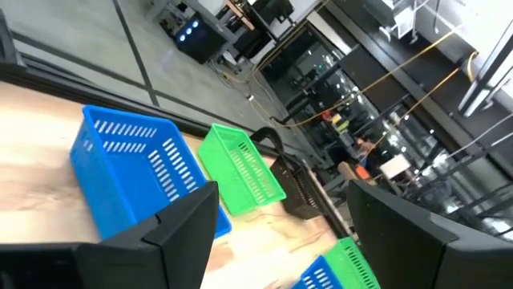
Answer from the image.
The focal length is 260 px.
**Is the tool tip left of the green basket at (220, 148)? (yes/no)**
no

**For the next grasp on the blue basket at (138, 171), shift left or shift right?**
Should be left.

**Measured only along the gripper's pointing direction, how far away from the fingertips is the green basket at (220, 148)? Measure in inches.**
Looks like 11.5 inches.

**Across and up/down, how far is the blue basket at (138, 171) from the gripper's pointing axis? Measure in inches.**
It's 6.1 inches left and 3.0 inches down.

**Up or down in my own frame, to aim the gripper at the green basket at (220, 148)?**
The gripper should go down.

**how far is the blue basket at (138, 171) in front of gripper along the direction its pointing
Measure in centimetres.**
Still 18.1 centimetres.

